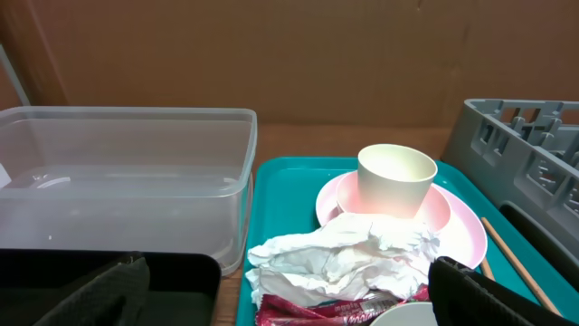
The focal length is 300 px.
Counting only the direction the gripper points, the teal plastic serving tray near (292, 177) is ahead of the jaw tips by 31.5 centimeters.
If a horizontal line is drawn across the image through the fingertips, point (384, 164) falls above it.
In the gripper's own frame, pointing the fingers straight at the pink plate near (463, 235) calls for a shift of 19.1 centimeters to the right and 14.0 centimeters down.
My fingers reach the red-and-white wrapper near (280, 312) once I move 0.7 centimeters to the left, 13.7 centimeters down and 8.6 centimeters forward.
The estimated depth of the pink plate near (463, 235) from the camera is 32.1 centimeters.
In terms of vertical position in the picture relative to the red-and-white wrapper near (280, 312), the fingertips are further up.
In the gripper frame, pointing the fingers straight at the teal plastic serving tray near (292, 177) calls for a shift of 0.3 centimeters to the right and 13.8 centimeters down.
